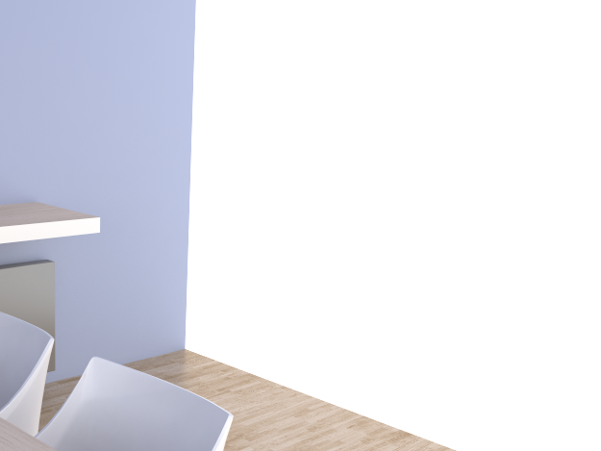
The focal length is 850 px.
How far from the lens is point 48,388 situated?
3758 millimetres

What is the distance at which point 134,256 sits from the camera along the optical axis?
13.4 feet

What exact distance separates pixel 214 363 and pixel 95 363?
8.00ft

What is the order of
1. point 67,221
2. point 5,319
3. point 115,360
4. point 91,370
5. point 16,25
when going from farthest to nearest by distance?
point 115,360 > point 16,25 > point 67,221 > point 5,319 > point 91,370

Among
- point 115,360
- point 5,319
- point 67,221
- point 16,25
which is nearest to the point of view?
point 5,319

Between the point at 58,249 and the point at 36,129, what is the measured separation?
1.78 feet

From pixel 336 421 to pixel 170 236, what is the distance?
51.1 inches

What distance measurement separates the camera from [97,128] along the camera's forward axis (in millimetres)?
3831

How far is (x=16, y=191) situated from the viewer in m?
3.57

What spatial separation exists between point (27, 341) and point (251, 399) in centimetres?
182

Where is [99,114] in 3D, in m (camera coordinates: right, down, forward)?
(-0.91, -0.50, 3.83)

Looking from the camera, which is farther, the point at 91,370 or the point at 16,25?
the point at 16,25

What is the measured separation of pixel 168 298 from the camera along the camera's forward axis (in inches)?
170

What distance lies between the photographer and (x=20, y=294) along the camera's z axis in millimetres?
3556

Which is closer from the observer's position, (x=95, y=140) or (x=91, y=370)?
(x=91, y=370)

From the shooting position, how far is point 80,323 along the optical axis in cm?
391

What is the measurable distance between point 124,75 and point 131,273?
3.08ft

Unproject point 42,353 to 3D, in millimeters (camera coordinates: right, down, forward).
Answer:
(-594, 294, 1922)

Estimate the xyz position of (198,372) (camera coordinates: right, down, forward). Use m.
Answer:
(-0.50, 0.72, 4.09)

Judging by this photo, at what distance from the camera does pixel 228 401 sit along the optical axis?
375 cm

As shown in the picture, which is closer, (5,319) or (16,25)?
(5,319)

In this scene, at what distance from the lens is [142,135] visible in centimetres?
403

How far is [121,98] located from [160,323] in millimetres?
1150
